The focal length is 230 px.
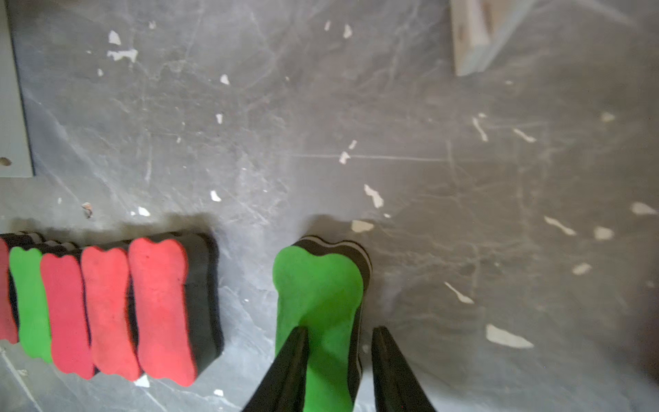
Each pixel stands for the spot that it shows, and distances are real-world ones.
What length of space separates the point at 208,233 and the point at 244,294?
3.8cm

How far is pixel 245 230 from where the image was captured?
0.404 feet

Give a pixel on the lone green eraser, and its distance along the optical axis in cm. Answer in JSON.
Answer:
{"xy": [318, 285], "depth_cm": 9.0}

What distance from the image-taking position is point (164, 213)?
137mm

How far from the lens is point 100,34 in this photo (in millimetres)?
137

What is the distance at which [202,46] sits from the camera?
12.0 centimetres

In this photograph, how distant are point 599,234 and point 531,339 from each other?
0.145 feet

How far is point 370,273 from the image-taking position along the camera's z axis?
104 mm

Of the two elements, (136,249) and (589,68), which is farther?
(136,249)

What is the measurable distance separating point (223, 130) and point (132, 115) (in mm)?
65

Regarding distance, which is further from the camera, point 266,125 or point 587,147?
point 266,125

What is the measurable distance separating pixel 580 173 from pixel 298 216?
11.2cm

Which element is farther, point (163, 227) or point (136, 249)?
point (163, 227)

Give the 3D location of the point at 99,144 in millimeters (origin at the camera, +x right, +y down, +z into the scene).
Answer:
(-150, -37, 146)

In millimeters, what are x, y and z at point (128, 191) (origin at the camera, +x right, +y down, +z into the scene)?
(-129, -9, 143)

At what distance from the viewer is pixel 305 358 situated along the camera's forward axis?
0.088m

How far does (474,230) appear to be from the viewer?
0.094m

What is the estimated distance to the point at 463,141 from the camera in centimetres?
9.2
